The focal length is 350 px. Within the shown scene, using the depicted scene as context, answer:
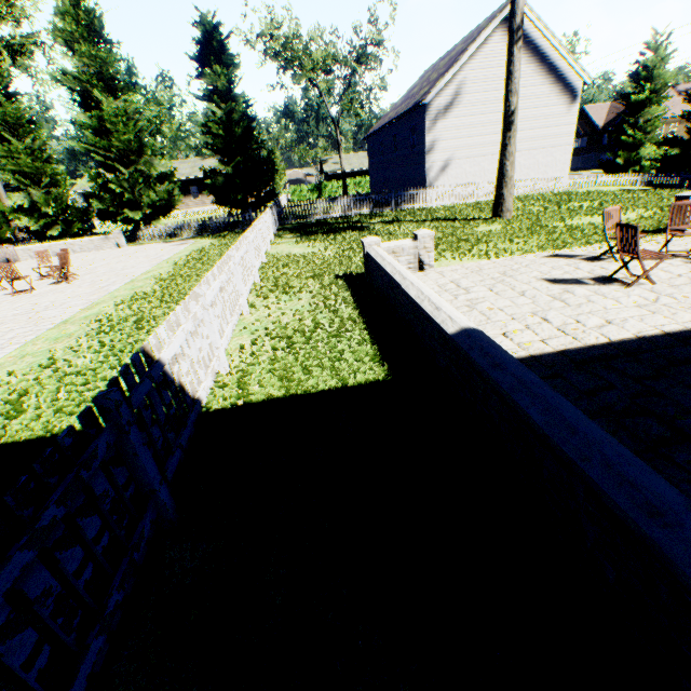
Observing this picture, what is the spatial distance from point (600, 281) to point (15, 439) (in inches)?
392

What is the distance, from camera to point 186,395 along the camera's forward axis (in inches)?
152

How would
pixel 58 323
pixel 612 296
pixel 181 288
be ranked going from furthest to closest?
1. pixel 181 288
2. pixel 58 323
3. pixel 612 296

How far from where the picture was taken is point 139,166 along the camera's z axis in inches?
898

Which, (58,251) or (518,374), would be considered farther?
(58,251)

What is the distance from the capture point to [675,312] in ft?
17.6

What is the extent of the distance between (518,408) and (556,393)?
0.33 m

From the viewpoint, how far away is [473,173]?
23297 mm

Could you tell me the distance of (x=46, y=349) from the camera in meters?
7.26

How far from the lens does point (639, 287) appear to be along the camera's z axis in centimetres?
641

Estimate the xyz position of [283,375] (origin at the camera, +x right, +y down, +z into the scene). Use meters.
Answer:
(-0.90, 0.43, 5.03)

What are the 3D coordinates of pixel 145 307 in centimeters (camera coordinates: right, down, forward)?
(-532, -102, 917)

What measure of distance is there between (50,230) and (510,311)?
93.2 feet

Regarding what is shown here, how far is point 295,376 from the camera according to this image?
4930 mm

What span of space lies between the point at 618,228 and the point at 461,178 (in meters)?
19.4

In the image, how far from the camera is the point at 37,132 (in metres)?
21.0

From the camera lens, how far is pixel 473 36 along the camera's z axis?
21.6 m

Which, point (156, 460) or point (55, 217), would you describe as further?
point (55, 217)

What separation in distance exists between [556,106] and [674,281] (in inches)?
881

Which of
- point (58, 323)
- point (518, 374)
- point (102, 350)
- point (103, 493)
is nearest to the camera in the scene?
point (103, 493)

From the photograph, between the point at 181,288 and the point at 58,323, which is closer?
the point at 58,323

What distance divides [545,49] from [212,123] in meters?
20.8

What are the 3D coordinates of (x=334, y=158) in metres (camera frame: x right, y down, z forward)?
(-1.72, -28.40, 52.38)
